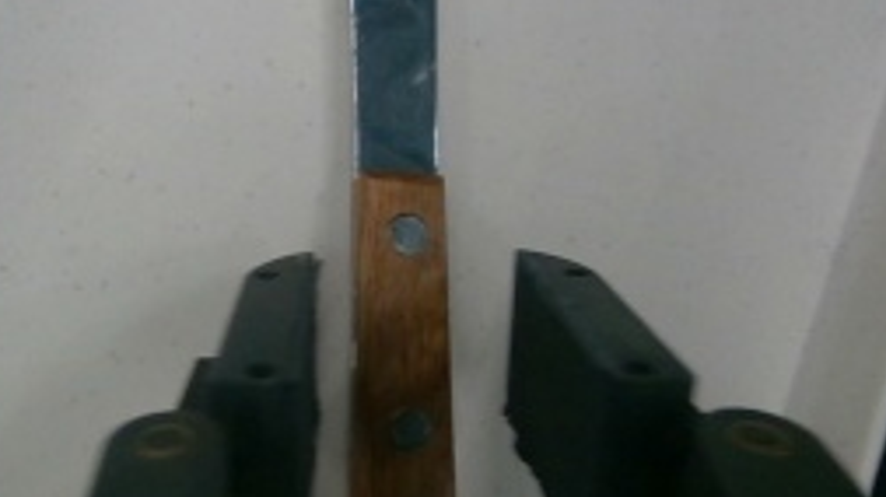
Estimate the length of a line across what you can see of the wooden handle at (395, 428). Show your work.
True size ~ 1.2 cm
Edge pixels: (355, 428), (450, 428)
Apparent size = 450 - 355 = 95 px
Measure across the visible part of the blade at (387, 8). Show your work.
True size ~ 1.4 cm
Edge pixels: (350, 9), (430, 8)
Apparent size = sqrt((430 - 350)**2 + (9 - 8)**2) = 80 px
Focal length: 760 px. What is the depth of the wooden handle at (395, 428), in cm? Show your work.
Distance from the camera = focal length * true size / apparent size = 760 * 1.2 / 95 = 9.6 cm
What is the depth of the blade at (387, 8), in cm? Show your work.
Distance from the camera = focal length * true size / apparent size = 760 * 1.4 / 80 = 13.3 cm
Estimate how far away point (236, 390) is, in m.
0.071
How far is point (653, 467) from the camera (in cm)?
7.5
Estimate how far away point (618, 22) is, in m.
0.136
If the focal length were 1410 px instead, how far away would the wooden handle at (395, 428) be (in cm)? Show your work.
Distance from the camera = focal length * true size / apparent size = 1410 * 1.2 / 95 = 17.8 cm
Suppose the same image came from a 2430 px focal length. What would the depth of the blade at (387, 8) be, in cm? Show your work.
Distance from the camera = focal length * true size / apparent size = 2430 * 1.4 / 80 = 42.5 cm
